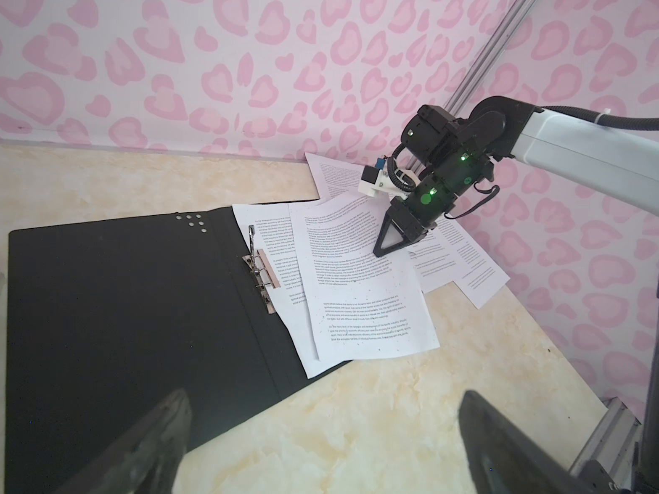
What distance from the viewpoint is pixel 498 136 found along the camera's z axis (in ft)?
1.122

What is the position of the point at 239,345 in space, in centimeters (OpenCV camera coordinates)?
(-11.7, 11.8, 36.2)

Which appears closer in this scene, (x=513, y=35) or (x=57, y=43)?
(x=57, y=43)

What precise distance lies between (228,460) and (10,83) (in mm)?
554

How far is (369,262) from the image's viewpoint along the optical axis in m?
0.561

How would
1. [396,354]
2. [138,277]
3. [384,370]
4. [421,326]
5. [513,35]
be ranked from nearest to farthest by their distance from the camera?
1. [138,277]
2. [384,370]
3. [396,354]
4. [421,326]
5. [513,35]

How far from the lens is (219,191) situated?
517 mm

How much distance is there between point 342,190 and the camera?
2.248 feet

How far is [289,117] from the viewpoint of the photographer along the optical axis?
62.6 centimetres

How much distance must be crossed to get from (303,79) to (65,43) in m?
0.375

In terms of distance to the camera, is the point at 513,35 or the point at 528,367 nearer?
the point at 528,367

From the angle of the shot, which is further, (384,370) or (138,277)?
(384,370)

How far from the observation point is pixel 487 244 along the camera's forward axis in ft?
2.664

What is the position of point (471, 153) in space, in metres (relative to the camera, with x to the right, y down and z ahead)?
(0.186, -0.116, 0.376)

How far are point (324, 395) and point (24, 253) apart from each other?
0.400 meters

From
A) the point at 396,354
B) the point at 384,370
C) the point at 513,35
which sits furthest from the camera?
the point at 513,35

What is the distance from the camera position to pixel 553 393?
0.549 metres

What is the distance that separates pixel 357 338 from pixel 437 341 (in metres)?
0.165

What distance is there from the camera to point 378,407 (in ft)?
1.283

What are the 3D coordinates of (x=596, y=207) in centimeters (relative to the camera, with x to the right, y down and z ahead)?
(57.6, -7.9, 62.4)

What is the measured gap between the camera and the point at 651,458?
32.3 centimetres

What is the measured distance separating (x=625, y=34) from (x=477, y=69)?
0.273 meters

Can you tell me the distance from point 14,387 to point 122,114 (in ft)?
1.328
